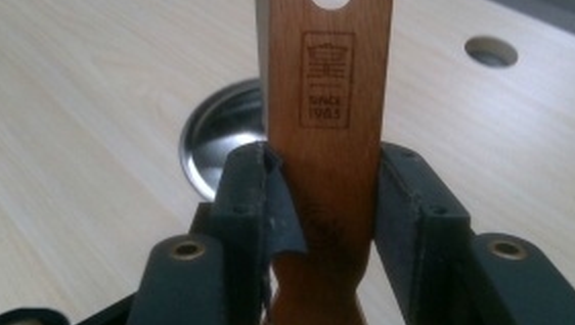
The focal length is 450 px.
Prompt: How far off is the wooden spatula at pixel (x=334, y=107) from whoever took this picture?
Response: 0.088 m.

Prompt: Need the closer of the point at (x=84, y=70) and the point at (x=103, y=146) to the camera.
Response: The point at (x=103, y=146).

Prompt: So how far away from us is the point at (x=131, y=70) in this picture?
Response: 0.393 m.

